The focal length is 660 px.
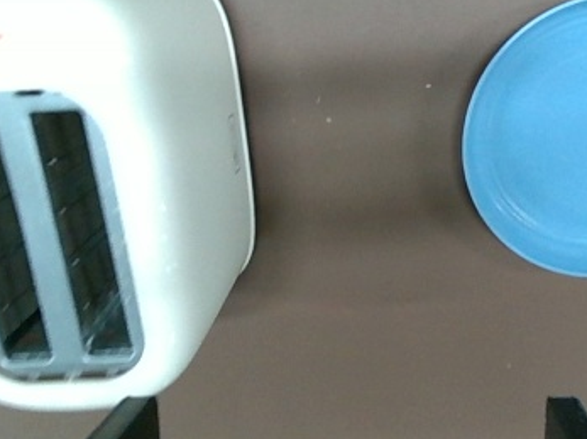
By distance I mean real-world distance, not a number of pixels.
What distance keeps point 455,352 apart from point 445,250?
0.088 meters

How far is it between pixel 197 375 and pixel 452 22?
13.32 inches

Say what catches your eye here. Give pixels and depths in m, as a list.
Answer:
- toaster [61,181]: 0.334 m

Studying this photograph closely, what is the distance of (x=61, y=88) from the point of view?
0.302 metres

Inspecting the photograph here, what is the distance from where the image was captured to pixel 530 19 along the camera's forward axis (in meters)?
0.406

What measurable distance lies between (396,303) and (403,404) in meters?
0.092

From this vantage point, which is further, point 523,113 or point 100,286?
point 523,113

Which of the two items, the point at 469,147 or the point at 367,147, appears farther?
the point at 367,147

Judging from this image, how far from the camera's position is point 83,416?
0.581 m

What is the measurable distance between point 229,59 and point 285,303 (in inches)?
7.55

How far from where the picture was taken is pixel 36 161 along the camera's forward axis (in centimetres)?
32.1

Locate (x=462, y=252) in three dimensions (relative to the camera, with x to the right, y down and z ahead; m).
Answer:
(0.125, 0.025, 0.477)

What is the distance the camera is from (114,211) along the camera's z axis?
32.0 cm

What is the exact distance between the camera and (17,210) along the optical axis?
13.06 inches

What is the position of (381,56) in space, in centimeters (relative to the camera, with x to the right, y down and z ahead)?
(5.9, -11.0, 43.1)

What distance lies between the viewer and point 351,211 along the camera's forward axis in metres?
0.477

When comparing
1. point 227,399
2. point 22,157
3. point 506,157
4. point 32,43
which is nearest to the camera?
point 32,43

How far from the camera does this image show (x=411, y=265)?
487 millimetres
